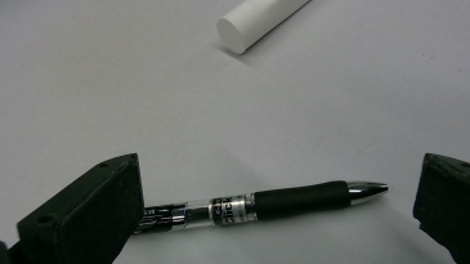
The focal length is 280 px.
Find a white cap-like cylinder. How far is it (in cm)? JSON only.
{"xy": [269, 5], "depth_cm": 17.5}
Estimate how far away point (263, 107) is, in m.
0.156
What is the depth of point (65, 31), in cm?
23.8
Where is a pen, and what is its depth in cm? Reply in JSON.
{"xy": [272, 204], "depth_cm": 11.6}
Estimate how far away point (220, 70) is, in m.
0.177
